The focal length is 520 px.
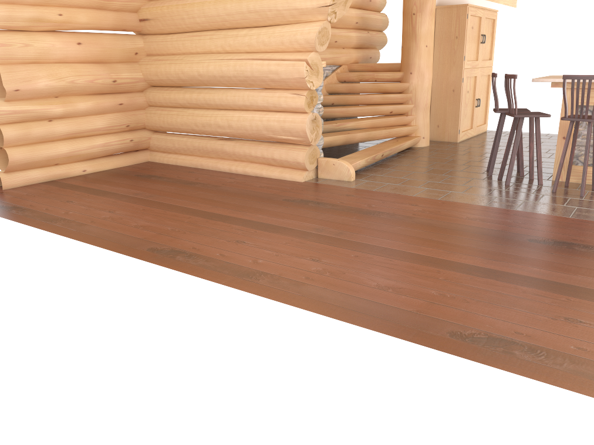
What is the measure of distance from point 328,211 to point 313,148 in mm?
1658

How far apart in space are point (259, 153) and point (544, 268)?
426 centimetres

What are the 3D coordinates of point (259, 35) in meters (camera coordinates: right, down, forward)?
(-0.49, -2.45, 6.81)

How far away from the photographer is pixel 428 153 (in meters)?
8.64

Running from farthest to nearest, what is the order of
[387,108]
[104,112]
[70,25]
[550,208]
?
1. [387,108]
2. [104,112]
3. [70,25]
4. [550,208]

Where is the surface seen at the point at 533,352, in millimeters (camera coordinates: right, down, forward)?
(1273, 701, 2797)

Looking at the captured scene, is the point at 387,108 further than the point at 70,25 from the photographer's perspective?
Yes

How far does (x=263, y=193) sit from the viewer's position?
6.30 m

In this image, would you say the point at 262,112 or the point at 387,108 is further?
the point at 387,108

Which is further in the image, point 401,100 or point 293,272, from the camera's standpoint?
point 401,100

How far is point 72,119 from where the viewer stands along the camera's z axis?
7.38m

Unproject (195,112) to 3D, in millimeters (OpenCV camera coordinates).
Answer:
(-1507, -1642, 7748)

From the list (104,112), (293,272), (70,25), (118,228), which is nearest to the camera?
(293,272)

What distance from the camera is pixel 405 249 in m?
4.35

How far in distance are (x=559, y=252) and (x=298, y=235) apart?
2.18 meters

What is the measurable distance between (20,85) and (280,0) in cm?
347

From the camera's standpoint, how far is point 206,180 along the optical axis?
702 centimetres

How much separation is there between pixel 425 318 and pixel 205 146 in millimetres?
5335

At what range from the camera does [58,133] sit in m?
7.20

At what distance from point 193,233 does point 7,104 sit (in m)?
3.58

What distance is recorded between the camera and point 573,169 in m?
6.47

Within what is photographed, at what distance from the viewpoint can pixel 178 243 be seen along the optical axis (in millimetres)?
4605

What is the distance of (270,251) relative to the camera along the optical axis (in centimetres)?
436
